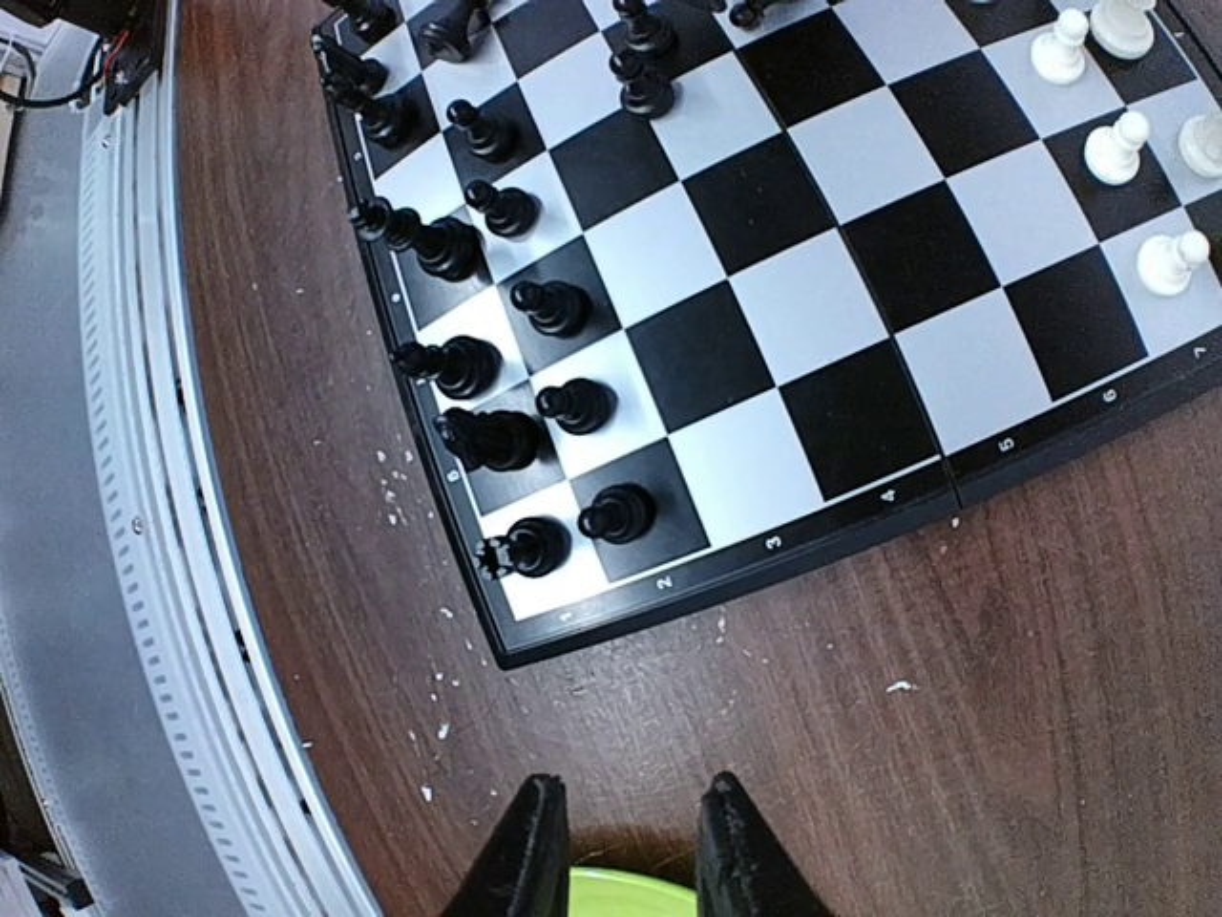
grip width for the black pawn at (579, 405): 1.9 cm
the green plate vs the board farther: The green plate
the green plate at (600, 893) ↔ the black pawn at (579, 405) distance: 16.6 cm
